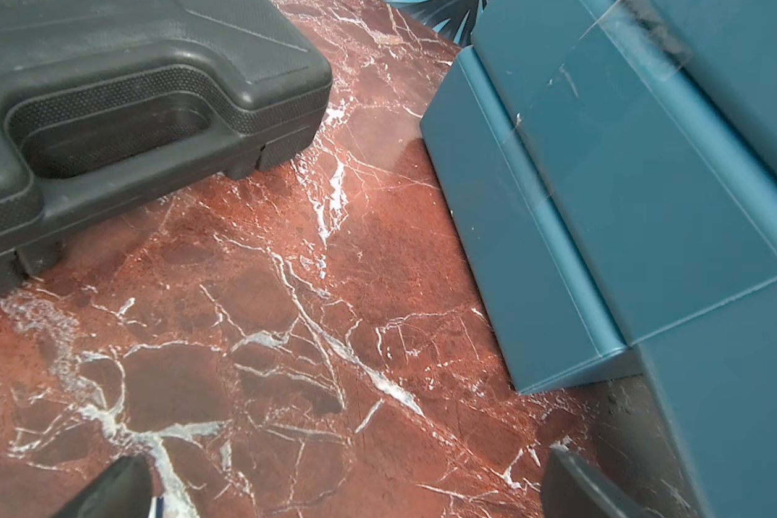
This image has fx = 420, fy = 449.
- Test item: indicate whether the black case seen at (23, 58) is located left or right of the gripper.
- Going by the photo, left.
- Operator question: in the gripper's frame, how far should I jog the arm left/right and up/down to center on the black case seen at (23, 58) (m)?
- Move the gripper 0.133 m to the left and 0.072 m up.
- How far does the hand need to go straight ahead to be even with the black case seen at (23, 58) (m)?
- Looks like 0.122 m.
